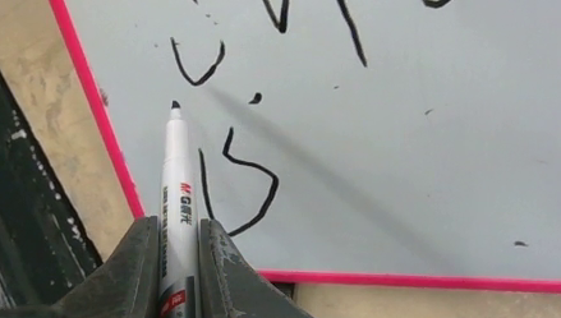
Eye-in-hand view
Checking: how far is point [382, 242] from my camera right now? About 24.8cm.
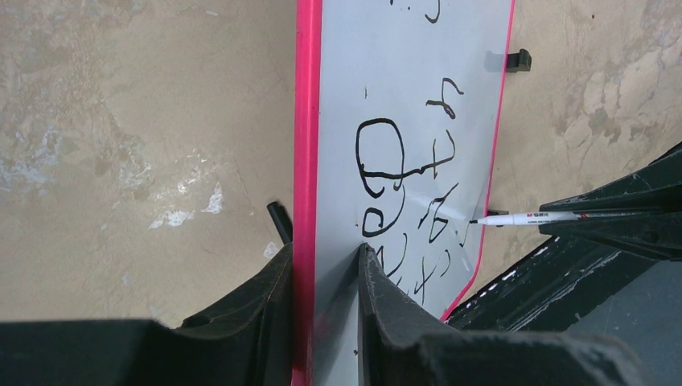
Checking: how far is point [475, 212] from my camera right now? About 30.3cm.
